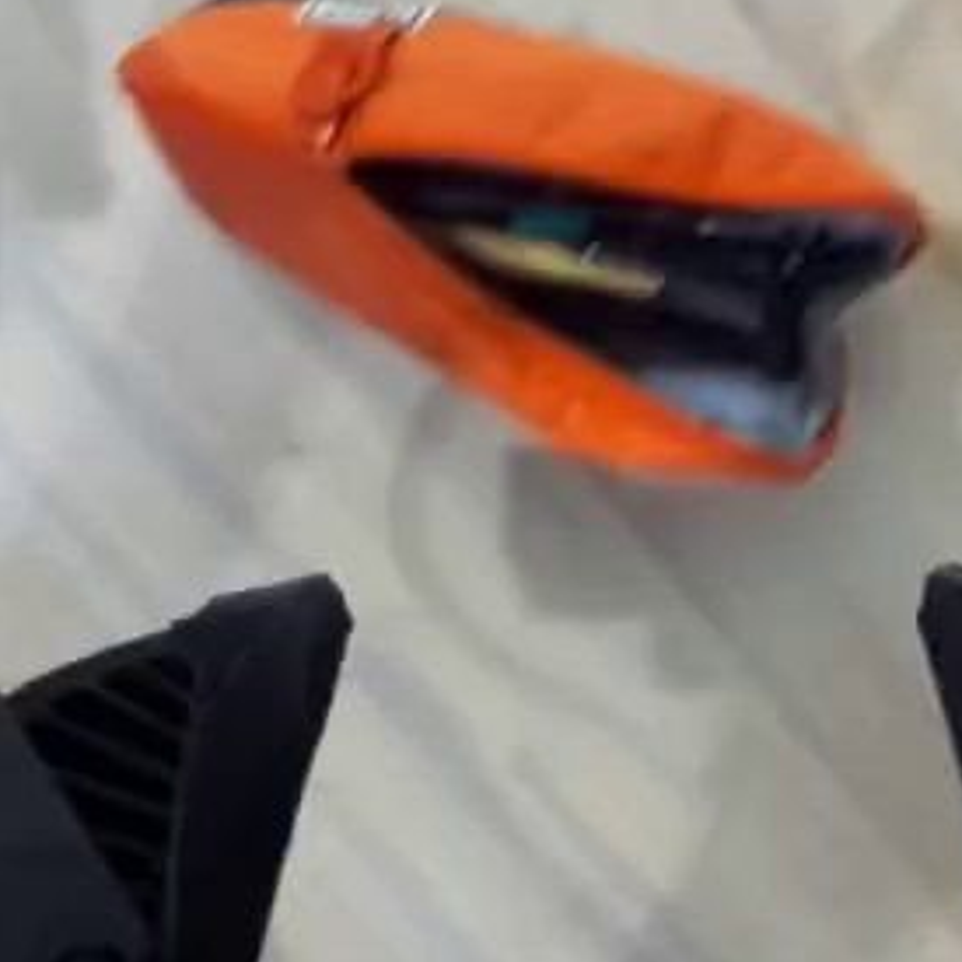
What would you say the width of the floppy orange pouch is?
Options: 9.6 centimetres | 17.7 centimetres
9.6 centimetres
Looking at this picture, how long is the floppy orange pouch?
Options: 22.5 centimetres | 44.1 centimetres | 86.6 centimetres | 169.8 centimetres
22.5 centimetres
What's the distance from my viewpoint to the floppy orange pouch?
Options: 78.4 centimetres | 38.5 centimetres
38.5 centimetres
